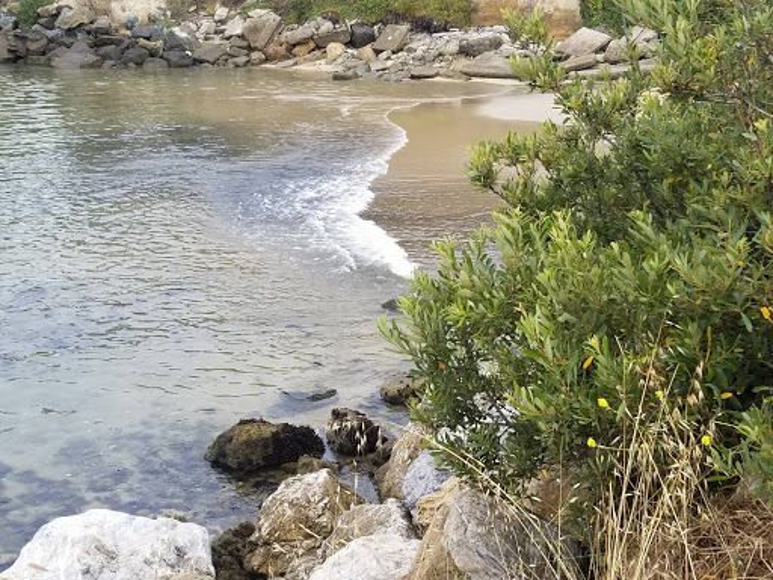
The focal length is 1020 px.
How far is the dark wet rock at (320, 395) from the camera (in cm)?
807.8
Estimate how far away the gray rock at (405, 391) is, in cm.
794.5
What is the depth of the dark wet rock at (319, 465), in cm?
669.1
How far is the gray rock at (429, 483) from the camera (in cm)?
547.3
